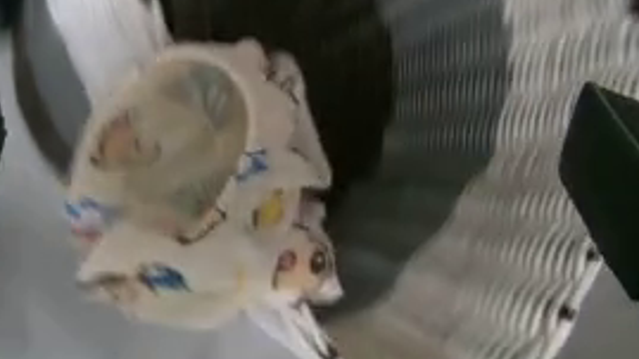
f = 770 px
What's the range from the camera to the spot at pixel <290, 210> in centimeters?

roughly 28.7 centimetres

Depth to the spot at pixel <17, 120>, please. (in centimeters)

roughly 69.1 centimetres

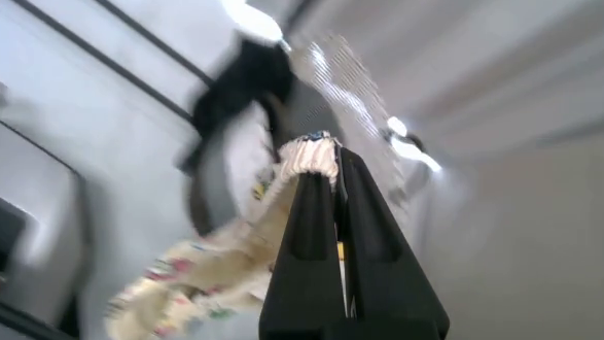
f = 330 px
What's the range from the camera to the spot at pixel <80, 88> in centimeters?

roughly 80.9 centimetres

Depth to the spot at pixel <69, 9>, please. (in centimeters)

roughly 84.1 centimetres

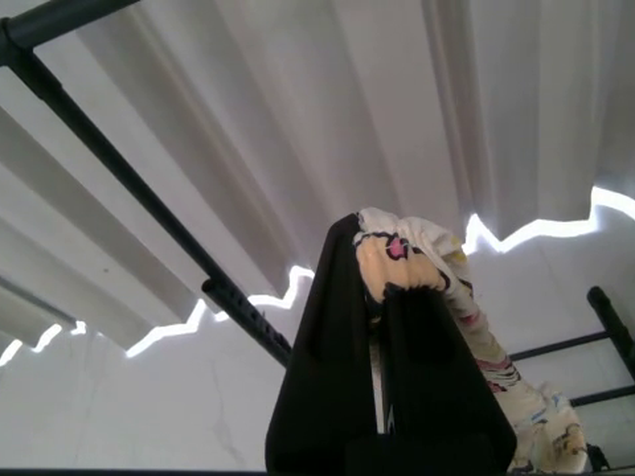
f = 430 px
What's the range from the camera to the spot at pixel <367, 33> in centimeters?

roughly 81.4 centimetres

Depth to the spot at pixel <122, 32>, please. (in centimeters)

roughly 80.5 centimetres

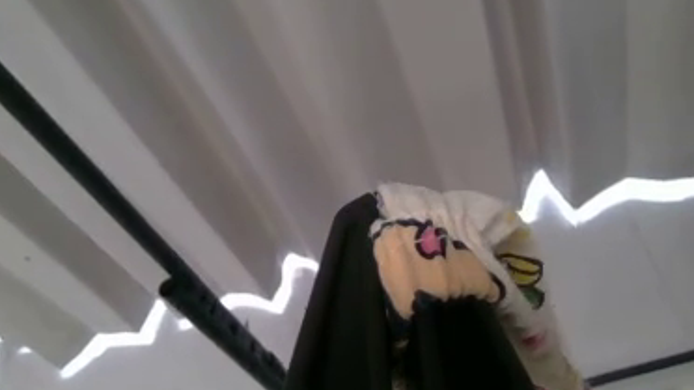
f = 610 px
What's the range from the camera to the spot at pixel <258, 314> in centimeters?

roughly 141.6 centimetres

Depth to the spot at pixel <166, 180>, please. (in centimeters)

roughly 110.8 centimetres

